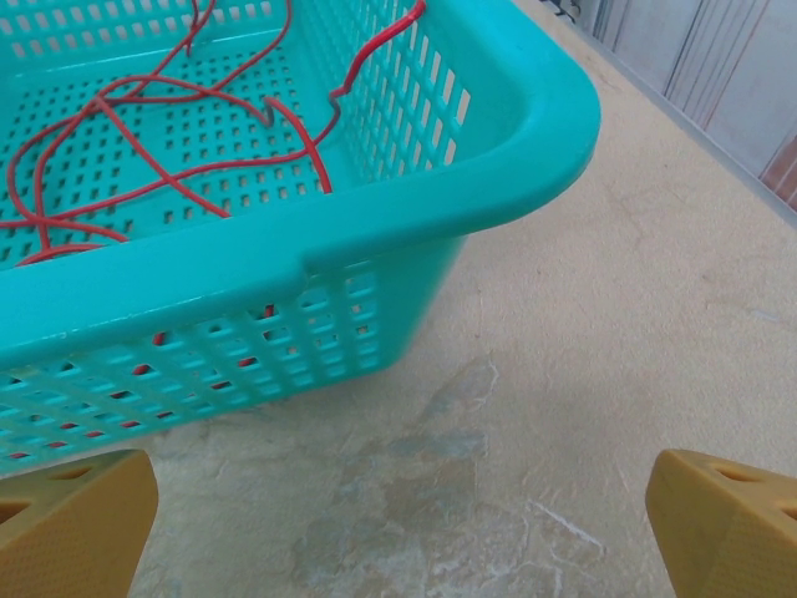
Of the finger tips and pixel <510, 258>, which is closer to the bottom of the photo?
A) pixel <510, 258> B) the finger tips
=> B)
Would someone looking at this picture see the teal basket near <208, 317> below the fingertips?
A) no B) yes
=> A)
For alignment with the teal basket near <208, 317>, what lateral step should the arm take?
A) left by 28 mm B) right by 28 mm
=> A)
